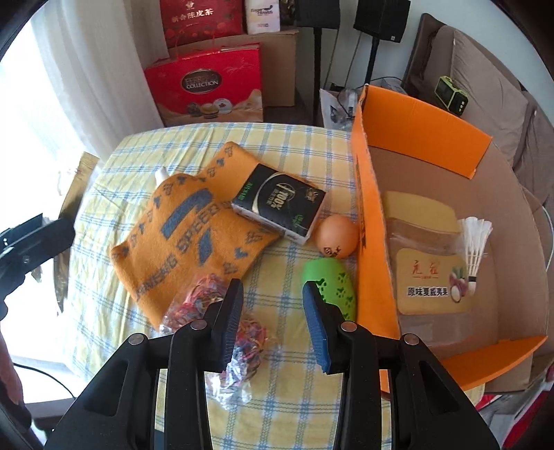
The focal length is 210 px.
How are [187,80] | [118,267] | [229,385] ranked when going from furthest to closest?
[187,80] > [118,267] > [229,385]

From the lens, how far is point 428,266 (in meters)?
0.118

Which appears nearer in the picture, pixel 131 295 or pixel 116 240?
pixel 131 295

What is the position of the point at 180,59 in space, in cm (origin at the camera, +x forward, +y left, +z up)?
(37.6, 23.4, 43.9)

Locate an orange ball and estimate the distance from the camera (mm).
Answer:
(337, 237), 165 mm

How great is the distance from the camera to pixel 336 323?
8.0 cm

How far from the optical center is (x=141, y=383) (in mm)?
46

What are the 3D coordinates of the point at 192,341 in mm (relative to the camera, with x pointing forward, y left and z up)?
(66, 29, -40)

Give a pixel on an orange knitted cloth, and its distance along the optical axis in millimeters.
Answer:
(194, 235), 178 millimeters

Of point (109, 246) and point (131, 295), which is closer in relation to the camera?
point (131, 295)

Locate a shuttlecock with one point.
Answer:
(476,242)

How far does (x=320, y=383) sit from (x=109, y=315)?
0.215 metres

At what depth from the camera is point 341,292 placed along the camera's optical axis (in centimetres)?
15.1

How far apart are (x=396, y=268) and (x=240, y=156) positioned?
19.2 centimetres

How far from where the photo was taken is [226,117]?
0.551m

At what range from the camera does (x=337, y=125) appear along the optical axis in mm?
491

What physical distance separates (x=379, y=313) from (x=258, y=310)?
0.336 feet

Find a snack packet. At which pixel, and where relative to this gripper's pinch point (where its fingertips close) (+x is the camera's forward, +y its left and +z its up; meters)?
[429,283], offset (-0.017, -0.106, 0.001)

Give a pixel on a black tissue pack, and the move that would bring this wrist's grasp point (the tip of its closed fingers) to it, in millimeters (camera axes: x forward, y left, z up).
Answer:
[280, 204], offset (49, -7, 58)

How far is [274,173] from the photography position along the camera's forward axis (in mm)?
194

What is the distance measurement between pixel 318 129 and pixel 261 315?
252 millimetres

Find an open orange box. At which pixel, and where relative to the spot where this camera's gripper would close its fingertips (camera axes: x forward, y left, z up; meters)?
(374, 242), offset (-0.011, -0.061, 0.029)

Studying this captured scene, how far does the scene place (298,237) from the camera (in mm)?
177
